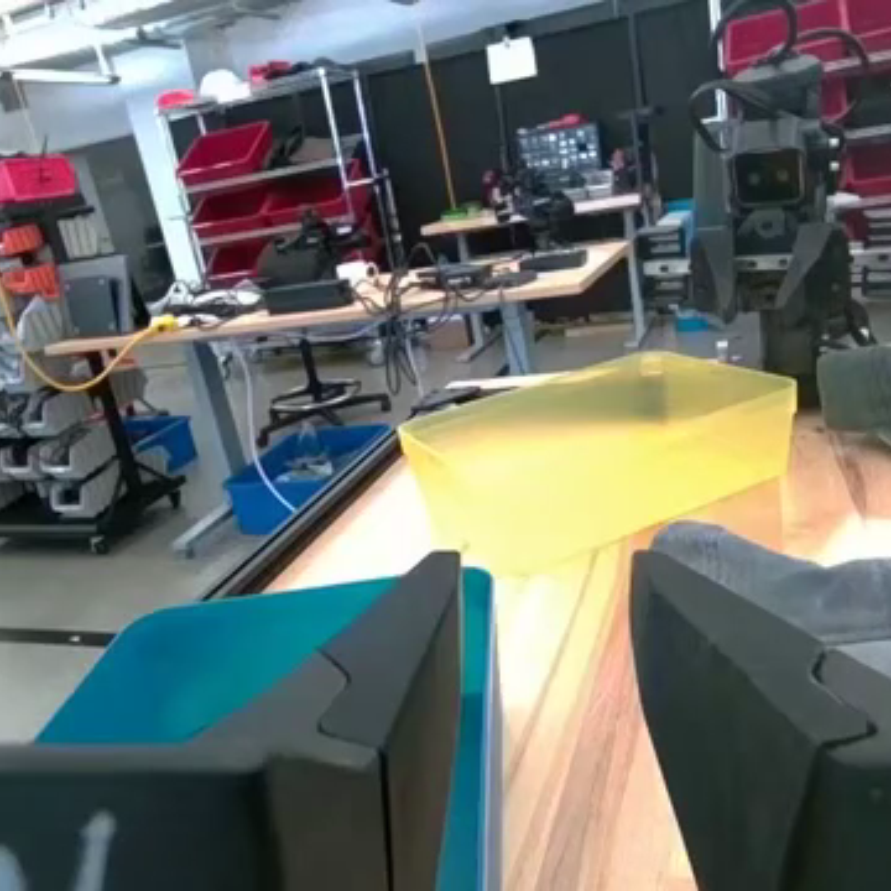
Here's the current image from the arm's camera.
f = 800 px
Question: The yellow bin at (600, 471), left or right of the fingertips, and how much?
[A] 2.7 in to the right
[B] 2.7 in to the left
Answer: A

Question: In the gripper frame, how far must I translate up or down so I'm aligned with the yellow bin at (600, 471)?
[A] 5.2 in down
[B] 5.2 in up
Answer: A

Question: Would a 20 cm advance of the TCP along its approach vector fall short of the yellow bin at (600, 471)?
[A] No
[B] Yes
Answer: B

